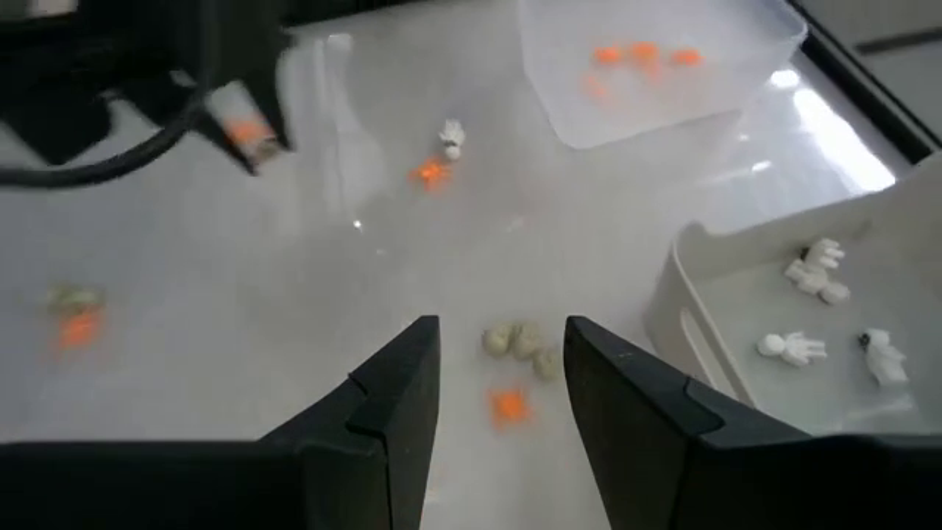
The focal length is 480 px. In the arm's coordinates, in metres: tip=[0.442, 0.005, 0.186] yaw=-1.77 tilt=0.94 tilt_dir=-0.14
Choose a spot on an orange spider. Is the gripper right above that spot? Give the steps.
Orange spider: pixel (433, 171)
Spot straight below the gripper: (516, 477)
Offset right in the picture ≈ -0.052 m
Offset up in the picture ≈ 0.216 m
Picture right, in the arm's axes = (cos(yaw), sin(yaw)) = (cos(-1.77), sin(-1.77)) = (-0.198, -0.980)
Picture up, in the arm's axes = (-sin(yaw), cos(yaw)) = (0.980, -0.198)
Move = offset right × picture right + offset up × picture up = -0.052 × (-0.198, -0.980) + 0.216 × (0.980, -0.198) = (0.222, 0.008) m
Goal = tip + move = (0.442, 0.005) + (0.222, 0.008) = (0.664, 0.013) m
Length of the move = √(0.222² + 0.008²) = 0.222 m
Lined up (within 0.02 m)? 0.222 ≥ 0.02, so no
